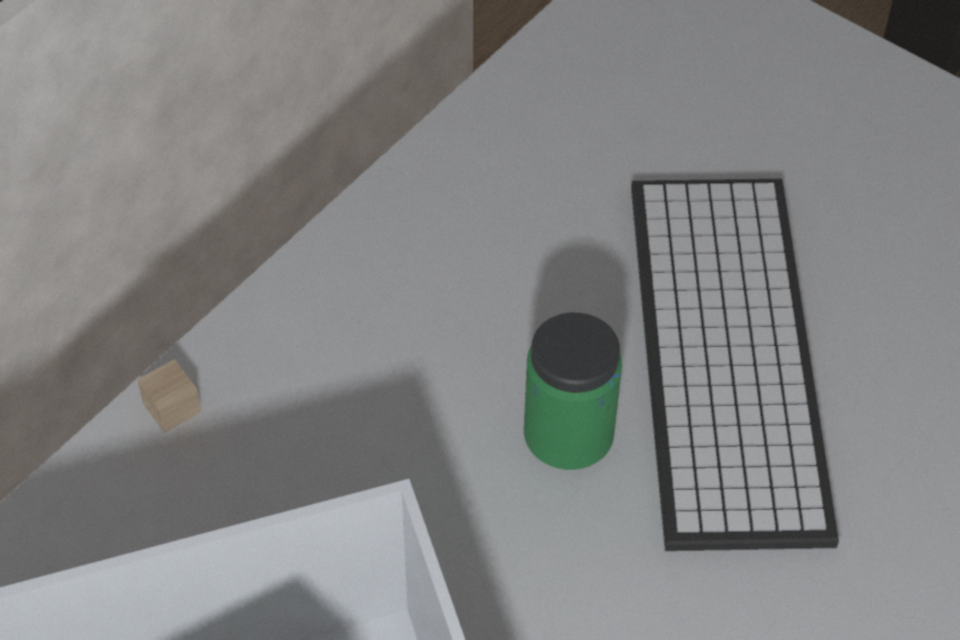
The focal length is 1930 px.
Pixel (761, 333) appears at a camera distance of 1.55 m.
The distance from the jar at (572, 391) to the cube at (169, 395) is 0.32 m.
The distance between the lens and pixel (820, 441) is 1.50 m.
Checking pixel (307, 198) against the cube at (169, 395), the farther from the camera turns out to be pixel (307, 198).
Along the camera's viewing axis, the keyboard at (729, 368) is 1.53 m out.
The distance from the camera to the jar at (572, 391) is 1.41 m.
